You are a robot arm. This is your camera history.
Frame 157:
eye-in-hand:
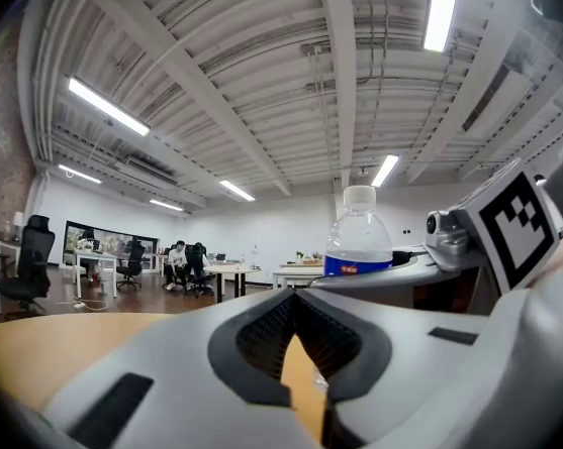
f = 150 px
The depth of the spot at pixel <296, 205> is 3.91m.
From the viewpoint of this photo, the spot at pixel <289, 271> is 2.05m away.
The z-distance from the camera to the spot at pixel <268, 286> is 3.73m.
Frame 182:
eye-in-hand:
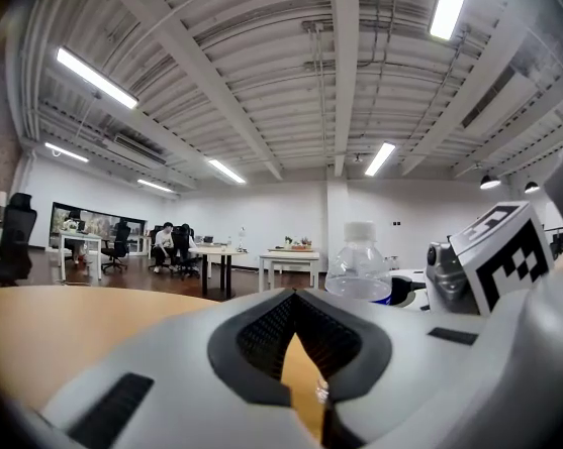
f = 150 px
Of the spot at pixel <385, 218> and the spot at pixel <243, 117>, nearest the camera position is the spot at pixel <243, 117>.
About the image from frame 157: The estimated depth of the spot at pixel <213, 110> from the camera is 1.40m.
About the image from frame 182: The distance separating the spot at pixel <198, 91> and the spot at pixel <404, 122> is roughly 3.14m.
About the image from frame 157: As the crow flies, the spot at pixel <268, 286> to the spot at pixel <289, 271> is 1.97m.
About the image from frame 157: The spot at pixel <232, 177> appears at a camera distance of 3.57m.
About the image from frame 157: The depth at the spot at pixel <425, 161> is 2.15m.
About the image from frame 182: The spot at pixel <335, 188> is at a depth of 3.43m.
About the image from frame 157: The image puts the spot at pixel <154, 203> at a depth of 3.60m.
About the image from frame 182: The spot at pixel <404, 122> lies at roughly 1.75m from the camera.
